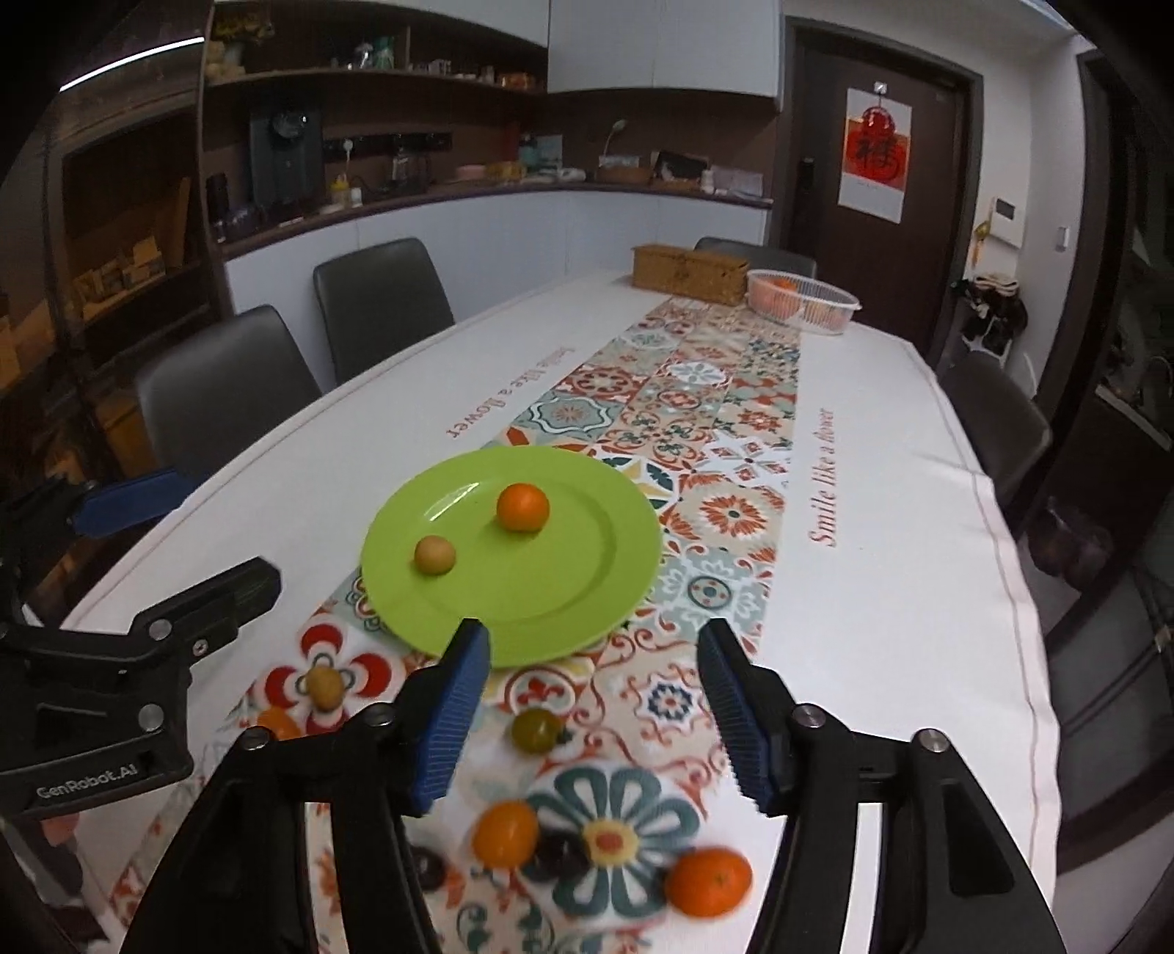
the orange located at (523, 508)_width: 4 centimeters
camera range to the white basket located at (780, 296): 78 centimeters
